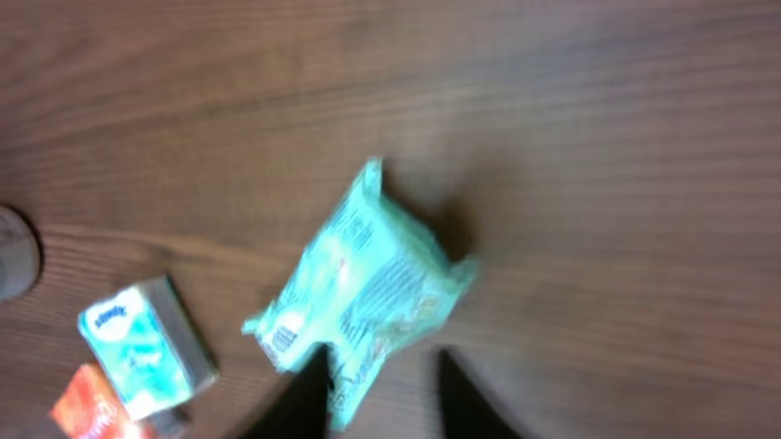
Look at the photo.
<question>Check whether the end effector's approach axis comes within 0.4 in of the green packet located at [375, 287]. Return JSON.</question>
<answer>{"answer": false}</answer>
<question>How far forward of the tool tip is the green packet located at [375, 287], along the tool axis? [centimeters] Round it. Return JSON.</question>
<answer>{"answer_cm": 7}</answer>
